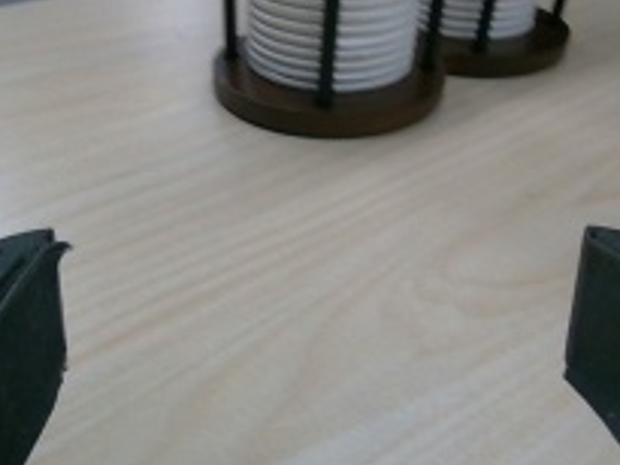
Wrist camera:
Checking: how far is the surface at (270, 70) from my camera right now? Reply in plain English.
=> The surface at (270, 70) appears at a camera distance of 0.281 m.
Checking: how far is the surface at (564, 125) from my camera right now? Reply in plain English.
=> The surface at (564, 125) appears at a camera distance of 0.291 m.
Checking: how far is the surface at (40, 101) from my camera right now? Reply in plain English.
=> The surface at (40, 101) appears at a camera distance of 0.285 m.
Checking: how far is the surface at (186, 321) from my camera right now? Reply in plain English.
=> The surface at (186, 321) appears at a camera distance of 0.181 m.
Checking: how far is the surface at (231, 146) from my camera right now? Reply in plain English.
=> The surface at (231, 146) appears at a camera distance of 0.261 m.
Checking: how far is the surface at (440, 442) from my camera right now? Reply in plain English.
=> The surface at (440, 442) appears at a camera distance of 0.156 m.
